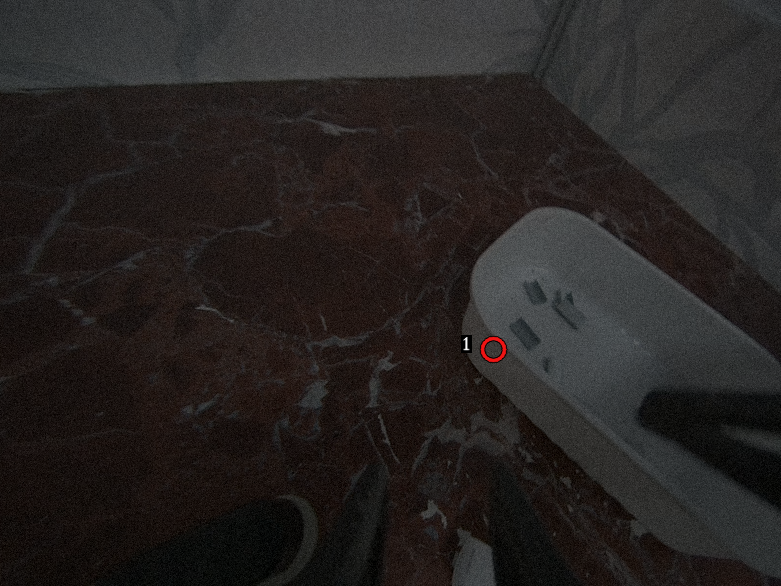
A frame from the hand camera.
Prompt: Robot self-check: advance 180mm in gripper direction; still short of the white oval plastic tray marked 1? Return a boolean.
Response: false

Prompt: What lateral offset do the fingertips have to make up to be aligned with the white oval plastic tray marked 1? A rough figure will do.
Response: 39mm to the right

